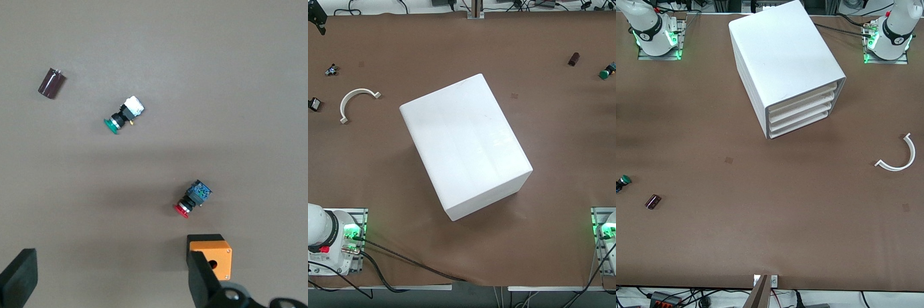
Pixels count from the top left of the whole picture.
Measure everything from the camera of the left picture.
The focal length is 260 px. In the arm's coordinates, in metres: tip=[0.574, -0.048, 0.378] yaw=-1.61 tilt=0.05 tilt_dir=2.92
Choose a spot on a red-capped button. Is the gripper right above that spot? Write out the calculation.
Red-capped button: pixel (193, 199)
Spot straight below the gripper: (126, 160)
Gap right in the image ≈ 0.134 m
Gap up in the image ≈ -0.076 m
Image right, in the arm's axes = (cos(yaw), sin(yaw)) = (cos(-1.61), sin(-1.61)) = (-0.039, -0.999)
Image up, in the arm's axes = (-sin(yaw), cos(yaw)) = (0.999, -0.039)
Move = gap right × image right + gap up × image up = 0.134 × (-0.039, -0.999) + (-0.076) × (0.999, -0.039) = (-0.081, -0.131) m
Target = tip + move = (0.574, -0.048) + (-0.081, -0.131) = (0.493, -0.179) m
Distance to move = √((-0.081)² + (-0.131)²) = 0.154 m
Lined up (within 0.02 m)? 0.154 ≥ 0.02, so no
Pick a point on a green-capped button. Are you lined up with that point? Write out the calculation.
Green-capped button: pixel (124, 115)
Spot straight below the gripper: (126, 160)
Gap right in the image ≈ -0.004 m
Gap up in the image ≈ 0.093 m
Image right, in the arm's axes = (cos(yaw), sin(yaw)) = (cos(-1.61), sin(-1.61)) = (-0.039, -0.999)
Image up, in the arm's axes = (-sin(yaw), cos(yaw)) = (0.999, -0.039)
Move = gap right × image right + gap up × image up = -0.004 × (-0.039, -0.999) + 0.093 × (0.999, -0.039) = (0.093, 0.000) m
Target = tip + move = (0.574, -0.048) + (0.093, 0.000) = (0.667, -0.048) m
Distance to move = √(0.093² + 0.000²) = 0.093 m
Lined up (within 0.02 m)? 0.093 ≥ 0.02, so no
